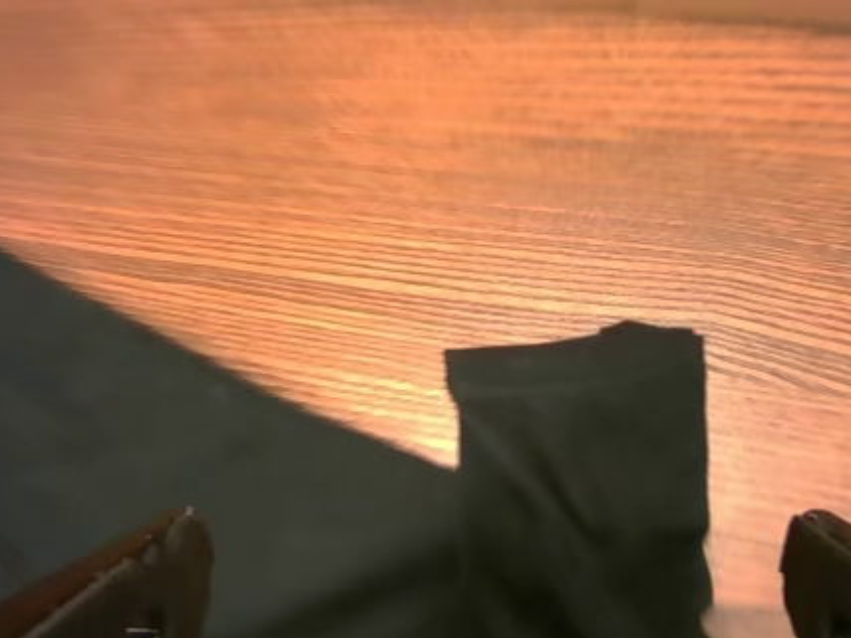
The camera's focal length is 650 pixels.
- Distance from the jaw tips to the black cloth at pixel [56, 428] along the approach axis (cm)?
- 15.6 cm.
- Identify whether the black cloth is left or right of the gripper in the image.
- My answer: left.
